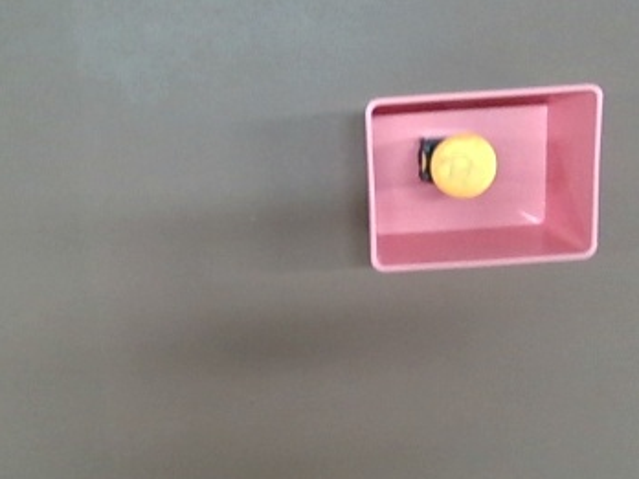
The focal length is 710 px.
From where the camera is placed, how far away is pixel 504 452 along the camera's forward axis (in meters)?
0.570

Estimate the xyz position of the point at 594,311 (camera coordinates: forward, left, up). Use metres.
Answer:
(0.550, -0.206, -0.055)

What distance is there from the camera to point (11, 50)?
1.592 feet

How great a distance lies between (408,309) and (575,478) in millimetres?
200

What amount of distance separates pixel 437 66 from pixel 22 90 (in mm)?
292

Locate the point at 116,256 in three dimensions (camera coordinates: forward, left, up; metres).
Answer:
(0.519, 0.151, -0.012)

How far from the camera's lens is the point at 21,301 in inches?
20.55

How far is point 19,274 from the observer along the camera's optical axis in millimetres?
518

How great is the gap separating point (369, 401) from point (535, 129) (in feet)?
0.774

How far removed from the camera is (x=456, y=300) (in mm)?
542

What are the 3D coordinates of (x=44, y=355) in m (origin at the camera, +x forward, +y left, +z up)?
(0.532, 0.212, -0.090)

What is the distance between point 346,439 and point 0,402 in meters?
0.274

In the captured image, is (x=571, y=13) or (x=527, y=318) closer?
(x=571, y=13)

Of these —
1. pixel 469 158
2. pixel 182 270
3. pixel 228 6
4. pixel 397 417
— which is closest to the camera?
pixel 469 158

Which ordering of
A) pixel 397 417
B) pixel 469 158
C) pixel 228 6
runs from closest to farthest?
pixel 469 158 < pixel 228 6 < pixel 397 417

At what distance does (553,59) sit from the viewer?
0.510 meters

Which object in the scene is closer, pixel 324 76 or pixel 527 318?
pixel 324 76

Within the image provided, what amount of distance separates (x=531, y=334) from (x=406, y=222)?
0.131 m

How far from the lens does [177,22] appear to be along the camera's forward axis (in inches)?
19.26

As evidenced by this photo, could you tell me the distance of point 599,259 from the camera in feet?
1.778

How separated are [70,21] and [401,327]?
0.325 m

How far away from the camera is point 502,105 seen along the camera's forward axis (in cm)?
50.3

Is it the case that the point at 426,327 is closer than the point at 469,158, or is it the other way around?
the point at 469,158
